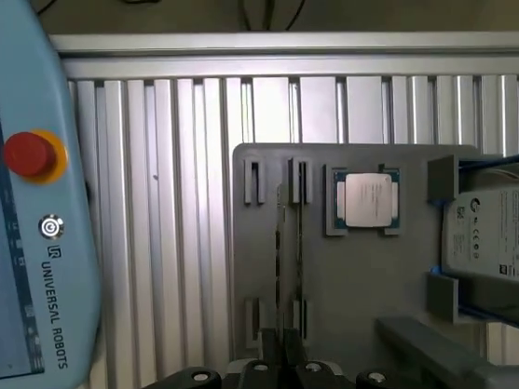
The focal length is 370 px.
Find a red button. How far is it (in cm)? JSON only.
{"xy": [29, 155], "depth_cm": 24.2}
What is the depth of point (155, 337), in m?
0.308
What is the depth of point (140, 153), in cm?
30.6
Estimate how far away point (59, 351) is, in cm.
27.1
